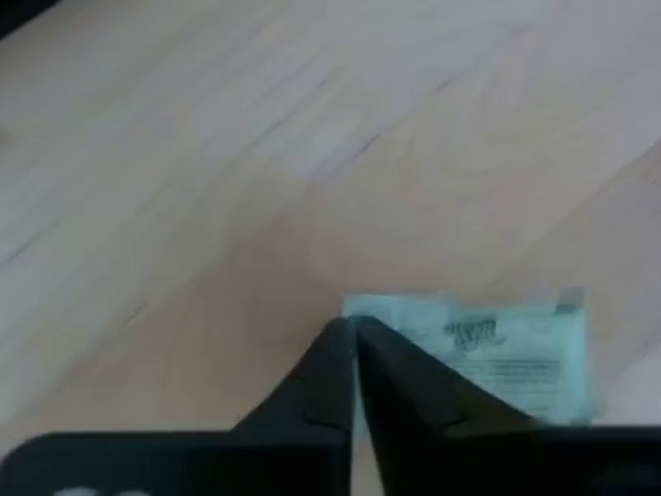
1. how far between the surface at (124, 142) and the surface at (434, 150)
Measure in millimetres. Number only.
65
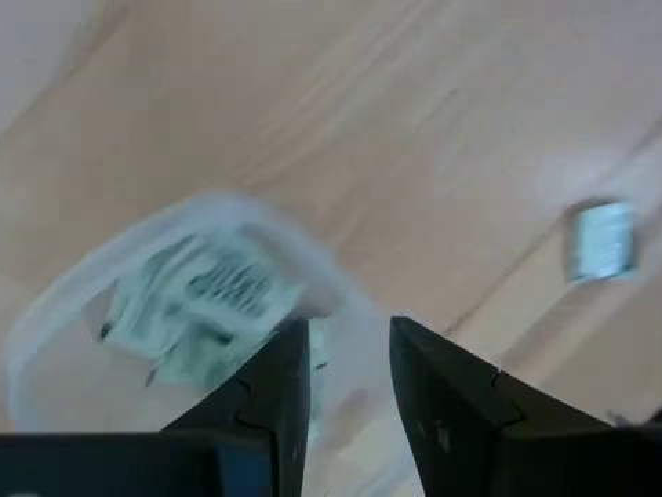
2. how far between the surface at (119, 240) and the surface at (520, 409)
Measure in millimetres. Number only.
126
